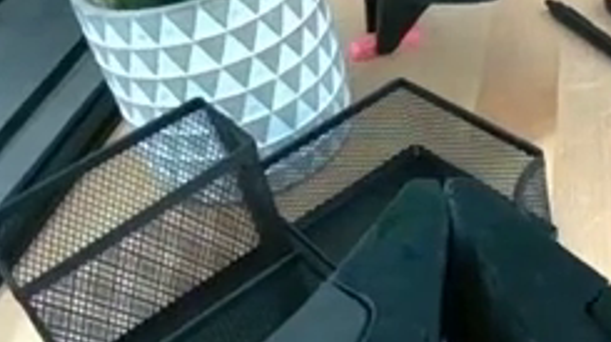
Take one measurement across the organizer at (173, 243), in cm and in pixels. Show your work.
Physical span ≈ 21.1 cm
Edges: (31, 320), (469, 114)
Apparent span = √((469 − 31)² + (320 − 114)²) = 484 px
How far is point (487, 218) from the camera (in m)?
0.091
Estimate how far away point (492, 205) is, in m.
0.096
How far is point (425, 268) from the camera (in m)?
0.078
